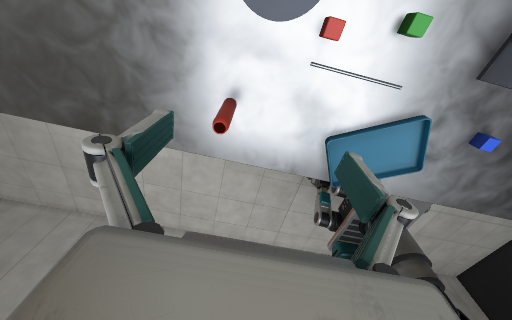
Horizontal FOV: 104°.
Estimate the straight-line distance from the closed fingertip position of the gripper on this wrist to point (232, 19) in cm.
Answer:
23.3

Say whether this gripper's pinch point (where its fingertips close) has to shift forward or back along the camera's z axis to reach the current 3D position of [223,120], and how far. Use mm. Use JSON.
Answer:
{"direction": "forward", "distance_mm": 104}

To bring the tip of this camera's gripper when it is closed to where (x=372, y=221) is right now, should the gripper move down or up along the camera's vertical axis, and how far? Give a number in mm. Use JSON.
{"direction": "down", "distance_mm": 54}

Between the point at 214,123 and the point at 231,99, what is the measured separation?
0.10 meters

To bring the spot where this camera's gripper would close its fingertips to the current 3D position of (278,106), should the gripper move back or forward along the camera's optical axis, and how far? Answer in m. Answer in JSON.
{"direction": "forward", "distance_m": 0.193}

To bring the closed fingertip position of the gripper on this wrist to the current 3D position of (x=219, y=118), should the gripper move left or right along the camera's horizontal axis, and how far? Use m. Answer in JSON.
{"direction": "left", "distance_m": 0.053}

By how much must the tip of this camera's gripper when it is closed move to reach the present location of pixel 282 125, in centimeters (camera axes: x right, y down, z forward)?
(4.7, -5.2, 21.3)

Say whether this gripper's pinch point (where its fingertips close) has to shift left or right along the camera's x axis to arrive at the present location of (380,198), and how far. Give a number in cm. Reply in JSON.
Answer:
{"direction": "right", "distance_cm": 7.3}

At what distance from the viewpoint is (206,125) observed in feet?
1.28

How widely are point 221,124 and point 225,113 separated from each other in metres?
0.02

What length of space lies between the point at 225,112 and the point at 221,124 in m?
0.02

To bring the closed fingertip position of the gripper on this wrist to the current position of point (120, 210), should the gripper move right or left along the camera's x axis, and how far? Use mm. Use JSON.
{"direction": "left", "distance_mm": 57}

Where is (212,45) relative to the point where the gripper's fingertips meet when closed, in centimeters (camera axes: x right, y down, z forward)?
(-7.2, -16.6, 14.4)

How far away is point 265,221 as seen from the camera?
5.875ft

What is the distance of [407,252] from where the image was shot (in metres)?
0.74

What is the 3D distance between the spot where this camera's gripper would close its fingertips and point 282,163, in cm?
26.6

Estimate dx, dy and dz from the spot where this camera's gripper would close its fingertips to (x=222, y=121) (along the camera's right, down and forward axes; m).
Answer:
(-0.049, -0.039, 0.101)

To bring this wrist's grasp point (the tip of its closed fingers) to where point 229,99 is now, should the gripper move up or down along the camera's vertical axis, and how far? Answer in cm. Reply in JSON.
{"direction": "up", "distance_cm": 9.1}

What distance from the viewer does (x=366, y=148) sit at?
0.40m

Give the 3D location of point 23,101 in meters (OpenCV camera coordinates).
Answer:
(-0.433, -0.109, 0.375)
